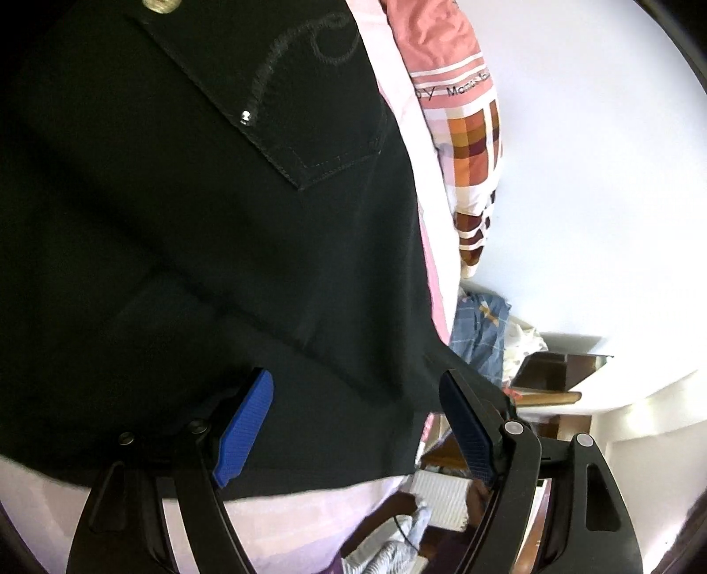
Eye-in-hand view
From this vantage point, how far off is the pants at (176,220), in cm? Approximately 7.9 centimetres.
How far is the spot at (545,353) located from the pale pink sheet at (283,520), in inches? I get 71.8 inches.
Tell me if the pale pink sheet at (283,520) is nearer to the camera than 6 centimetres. Nope
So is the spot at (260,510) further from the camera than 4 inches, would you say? Yep
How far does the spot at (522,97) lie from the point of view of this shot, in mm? About 383 millimetres from the camera.
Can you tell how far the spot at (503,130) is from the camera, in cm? It's about 48.8 centimetres away.
